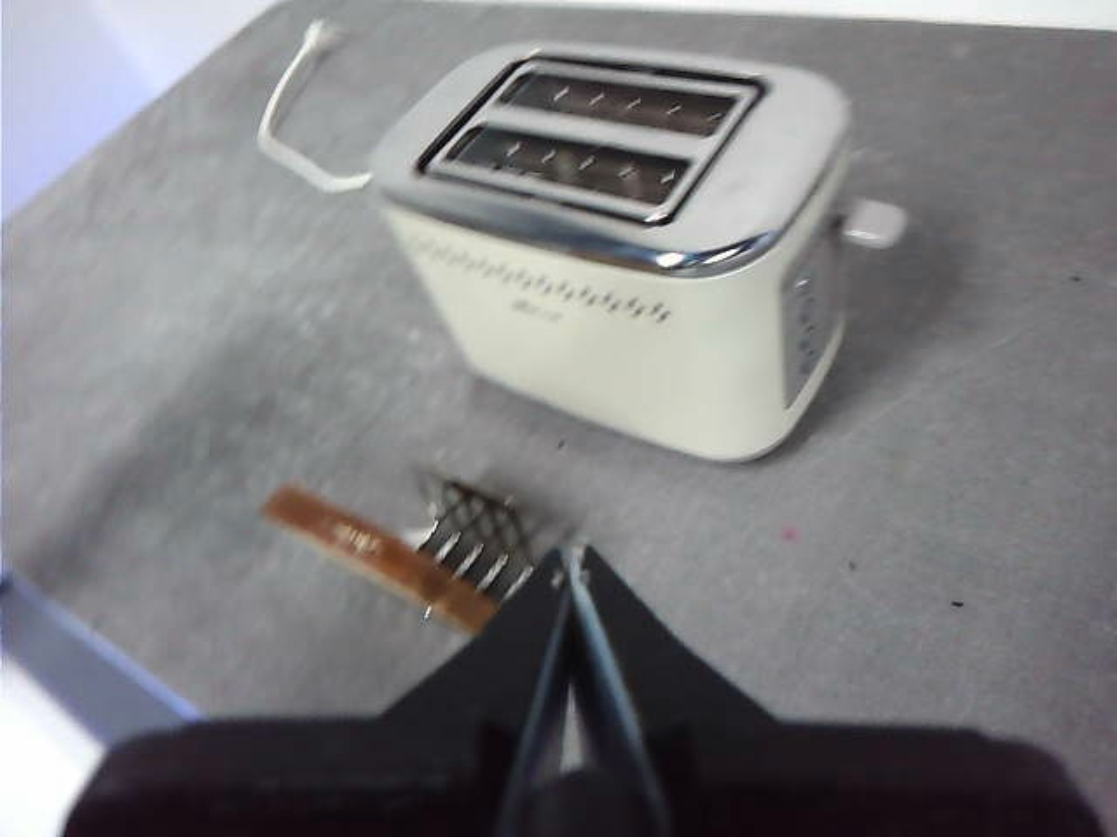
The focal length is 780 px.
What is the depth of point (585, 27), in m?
0.85
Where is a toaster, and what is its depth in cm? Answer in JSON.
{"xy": [613, 316], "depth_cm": 39.5}
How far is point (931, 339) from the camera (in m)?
0.51
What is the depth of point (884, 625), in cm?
41.0
